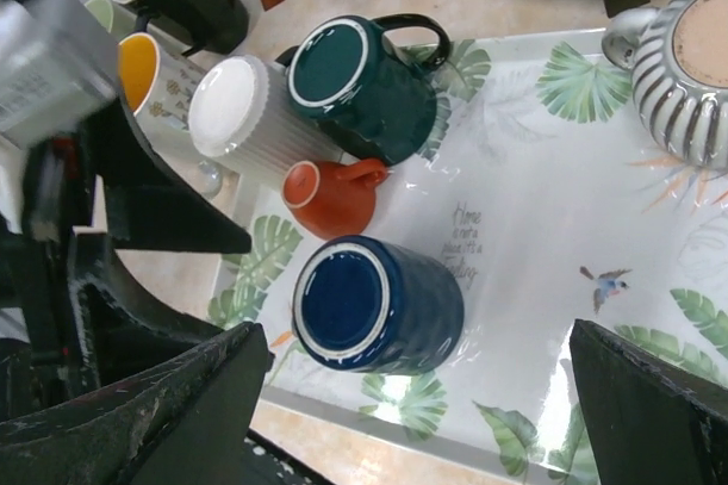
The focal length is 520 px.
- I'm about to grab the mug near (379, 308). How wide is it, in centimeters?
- around 7.5 cm
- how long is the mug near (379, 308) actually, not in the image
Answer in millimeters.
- around 114 mm
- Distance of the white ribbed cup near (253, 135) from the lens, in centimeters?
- around 37.5 cm
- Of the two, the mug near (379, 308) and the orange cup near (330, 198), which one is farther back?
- the orange cup
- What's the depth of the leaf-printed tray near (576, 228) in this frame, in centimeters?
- around 34.4 cm
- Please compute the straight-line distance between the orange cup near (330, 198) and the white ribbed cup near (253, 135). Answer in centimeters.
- around 7.2 cm
